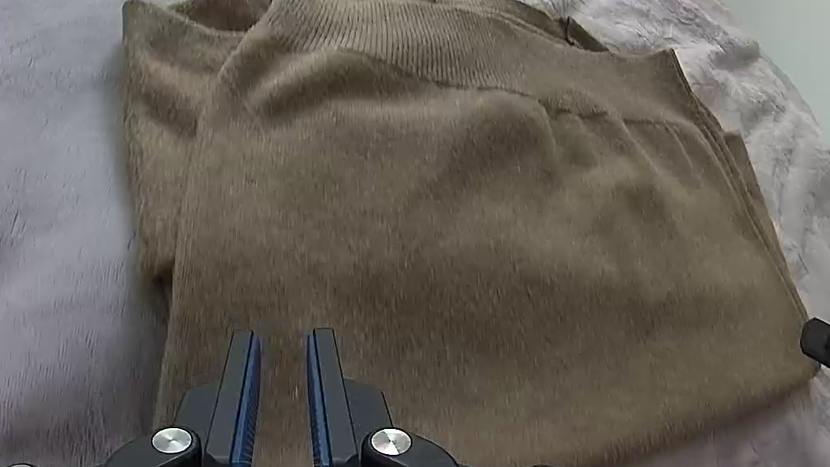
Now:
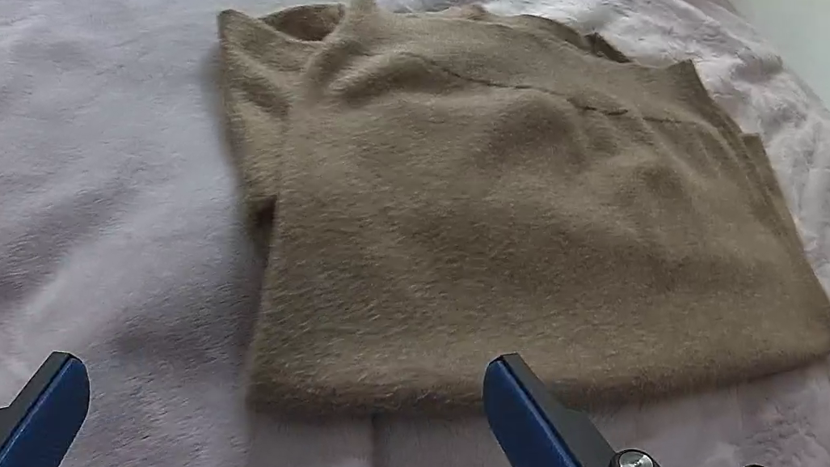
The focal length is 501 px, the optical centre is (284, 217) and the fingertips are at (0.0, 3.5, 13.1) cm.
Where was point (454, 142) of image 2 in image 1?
[403, 167]
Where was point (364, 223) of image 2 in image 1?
[287, 289]
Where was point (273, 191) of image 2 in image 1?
[170, 253]
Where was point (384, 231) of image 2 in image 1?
[312, 297]
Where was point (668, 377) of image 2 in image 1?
[644, 444]
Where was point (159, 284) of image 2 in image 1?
[40, 372]
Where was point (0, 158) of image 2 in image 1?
out of view
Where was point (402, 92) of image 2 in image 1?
[339, 101]
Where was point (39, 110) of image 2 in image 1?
out of view
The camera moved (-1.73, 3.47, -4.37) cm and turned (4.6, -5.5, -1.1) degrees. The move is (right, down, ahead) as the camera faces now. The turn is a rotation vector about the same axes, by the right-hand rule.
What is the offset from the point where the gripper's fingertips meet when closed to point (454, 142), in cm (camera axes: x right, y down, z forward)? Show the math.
Match in image 1: (403, 167)
Lens distortion: small
Without the rotation = (403, 167) rotated by (-4.6, 5.5, 1.1) degrees = (455, 209)
Parallax in y = 209 - 142 = 67 px
Pixels from centre = 209 - 217 = -8 px
Depth = (focal length * move down - pixels from centre * move ahead) / parallax = (501 * 3.47 - (-8) * (-4.37)) / 67 = (1738.47 - 34.96) / 67 = 1703.51 / 67 = 25.4 cm
Right of the camera: about 9.1 cm
Down from the camera: about -4.0 cm
From the fingertips = (right, down, depth) - fingertips = (9.1, -4.0, 25.4) - (0.0, 3.5, 13.1) = (9.1, -7.5, 12.3) cm
Between the fingers? no
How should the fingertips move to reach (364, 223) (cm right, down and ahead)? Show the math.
Match in image 1: (287, 289)
Lens distortion: small
Without the rotation = (287, 289) rotated by (-4.6, 5.5, 1.1) degrees = (334, 332)
Parallax in y = 332 - 223 = 109 px
Pixels from centre = 332 - 217 = 115 px
Depth = (focal length * move down - pixels from centre * move ahead) / parallax = (501 * 3.47 - 115 * (-4.37)) / 109 = (1738.47 - (-502.55)) / 109 = 2241.02 / 109 = 20.6 cm
Right of the camera = (x - centre x) * depth / focal length = (364 - 284) * 20.6 / 501 = 3.3 cm
Down from the camera = (y - centre y) * depth / focal length = (223 - 217) * 20.6 / 501 = 0.2 cm
From the fingertips = (right, down, depth) - fingertips = (3.3, 0.2, 20.6) - (0.0, 3.5, 13.1) = (3.3, -3.3, 7.5) cm
Between the fingers? no
